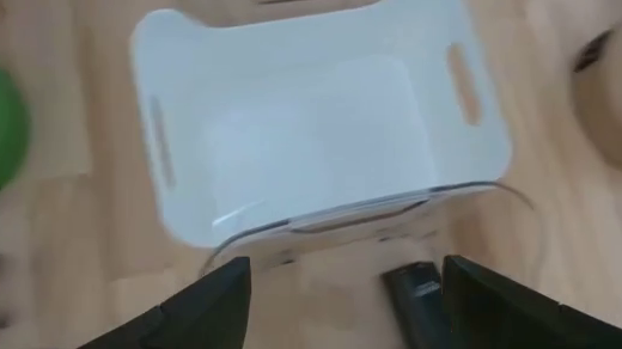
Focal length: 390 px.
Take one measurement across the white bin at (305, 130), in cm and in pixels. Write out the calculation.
Real size ≈ 20.1 cm
Edge pixels: (145, 138), (481, 58)
Size in the image = sqrt((481 - 145)^2 + (138 - 58)^2) = 345 px
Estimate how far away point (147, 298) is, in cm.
26.5
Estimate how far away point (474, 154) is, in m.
0.243
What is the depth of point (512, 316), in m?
0.075
